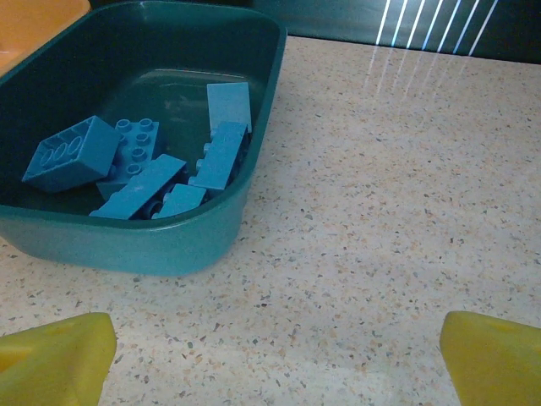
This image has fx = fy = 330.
**Question:** My hand camera: how far up or down to the dark teal tray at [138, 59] from my aim?
**Answer:** Up 59 millimetres

**Question:** State whether the dark teal tray appears left or right of the gripper.
**Answer:** Left

**Question:** Range to the light blue brick at [133, 200]?
**Answer:** 183 millimetres

**Question:** Does the light blue brick at [133, 200] appear on the left or right relative to the tool tip?
**Answer:** Left

**Question:** how far forward along the gripper's pointing direction is the dark teal tray relative to the finger tips
**Answer:** 272 millimetres

